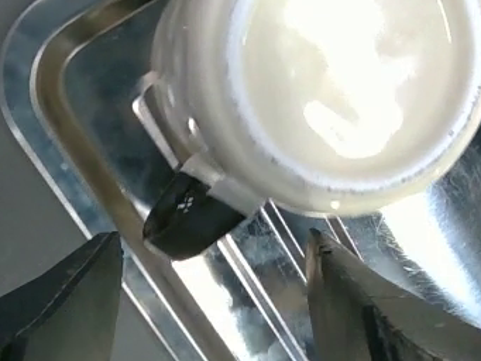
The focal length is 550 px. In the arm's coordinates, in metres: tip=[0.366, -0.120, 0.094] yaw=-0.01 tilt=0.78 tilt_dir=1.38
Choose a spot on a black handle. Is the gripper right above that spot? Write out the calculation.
Black handle: at (189, 217)
Spot straight below the gripper: (206, 240)
Gap right in the picture ≈ -0.005 m
Gap up in the picture ≈ 0.006 m
Picture right, in the arm's axes = (cos(yaw), sin(yaw)) = (cos(-0.01), sin(-0.01)) = (1.000, -0.010)
Picture up, in the arm's axes = (-sin(yaw), cos(yaw)) = (0.010, 1.000)
Move = gap right * picture right + gap up * picture up = -0.005 * (1.000, -0.010) + 0.006 * (0.010, 1.000) = (-0.005, 0.006) m
Target = tip + move = (0.366, -0.120) + (-0.005, 0.006) = (0.361, -0.114) m
Distance to move = sqrt((-0.005)^2 + 0.006^2) = 0.008 m
Lined up (within 0.02 m)? 0.008 < 0.02, so yes
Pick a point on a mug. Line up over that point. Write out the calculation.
Mug: at (318, 82)
Spot straight below the gripper: (206, 240)
Gap right in the picture ≈ 0.024 m
Gap up in the picture ≈ 0.043 m
Picture right, in the arm's axes = (cos(yaw), sin(yaw)) = (cos(-0.01), sin(-0.01)) = (1.000, -0.010)
Picture up, in the arm's axes = (-sin(yaw), cos(yaw)) = (0.010, 1.000)
Move = gap right * picture right + gap up * picture up = 0.024 * (1.000, -0.010) + 0.043 * (0.010, 1.000) = (0.024, 0.043) m
Target = tip + move = (0.366, -0.120) + (0.024, 0.043) = (0.390, -0.077) m
Distance to move = sqrt(0.024^2 + 0.043^2) = 0.049 m
Lined up to begin with (within 0.02 m)? 0.049 >= 0.02, so no
